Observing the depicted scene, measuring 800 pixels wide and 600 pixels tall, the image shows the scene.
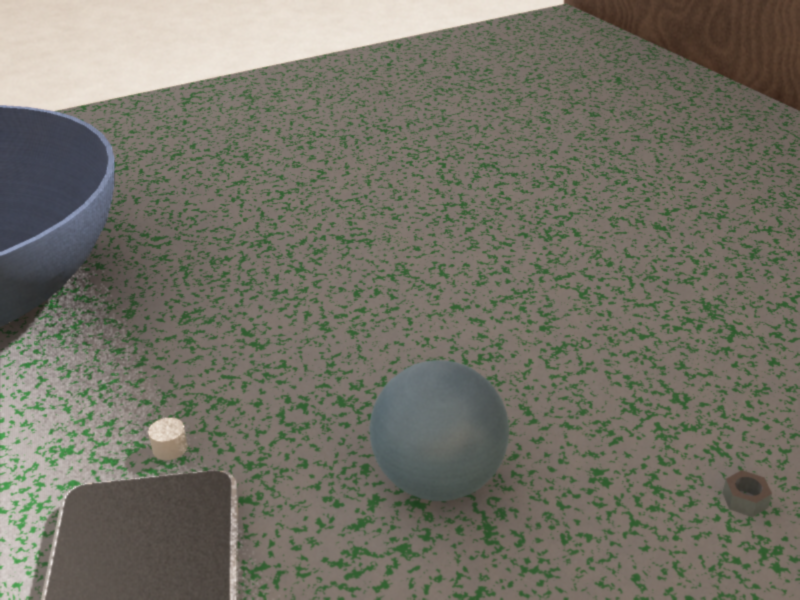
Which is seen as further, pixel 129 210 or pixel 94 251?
pixel 129 210

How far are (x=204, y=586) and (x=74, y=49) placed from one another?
3.021 metres

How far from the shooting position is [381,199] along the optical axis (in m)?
0.620

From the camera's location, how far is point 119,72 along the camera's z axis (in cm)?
292.8

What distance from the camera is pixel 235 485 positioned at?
0.409m

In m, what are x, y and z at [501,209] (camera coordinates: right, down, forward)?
(0.062, -0.056, 0.607)

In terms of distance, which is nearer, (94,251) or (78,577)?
(78,577)

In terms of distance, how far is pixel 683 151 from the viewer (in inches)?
26.27

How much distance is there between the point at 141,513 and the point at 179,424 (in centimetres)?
5.0

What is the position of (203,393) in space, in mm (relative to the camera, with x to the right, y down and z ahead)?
(-93, 44, 468)

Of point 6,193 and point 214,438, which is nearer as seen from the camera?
point 214,438

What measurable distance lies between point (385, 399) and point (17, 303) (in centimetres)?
19.9

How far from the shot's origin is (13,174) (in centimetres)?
58.6

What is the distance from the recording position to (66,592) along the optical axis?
36.4 cm

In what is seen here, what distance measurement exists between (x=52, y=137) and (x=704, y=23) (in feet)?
1.661

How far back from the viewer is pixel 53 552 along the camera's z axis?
1.245ft

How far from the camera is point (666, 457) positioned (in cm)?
42.7

